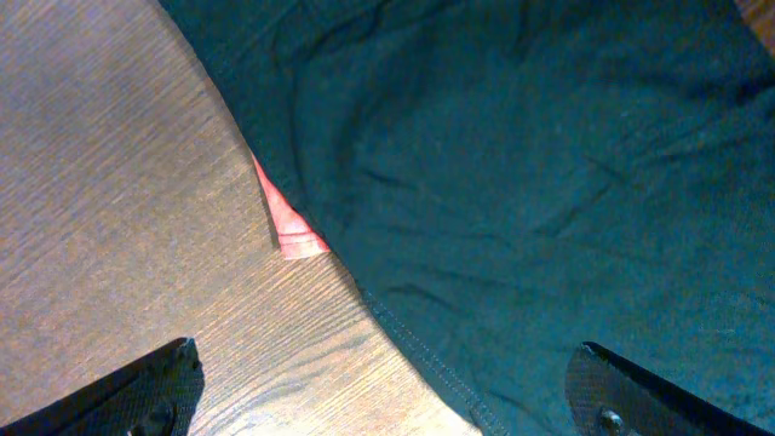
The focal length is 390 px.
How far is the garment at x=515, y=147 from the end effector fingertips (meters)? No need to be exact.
About 0.18 metres
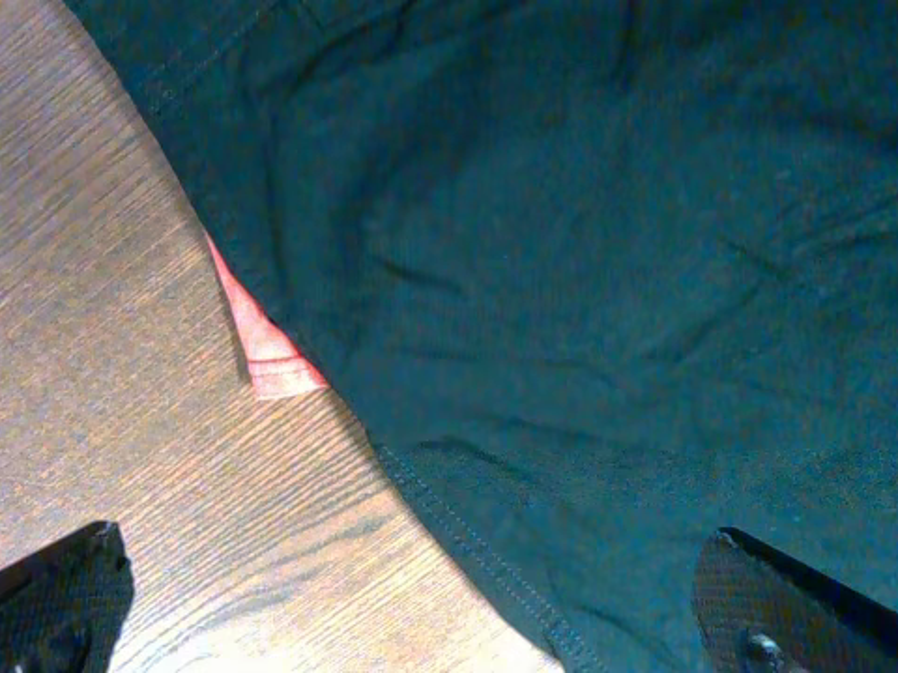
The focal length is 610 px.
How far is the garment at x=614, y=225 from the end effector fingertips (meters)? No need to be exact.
About 0.18 metres
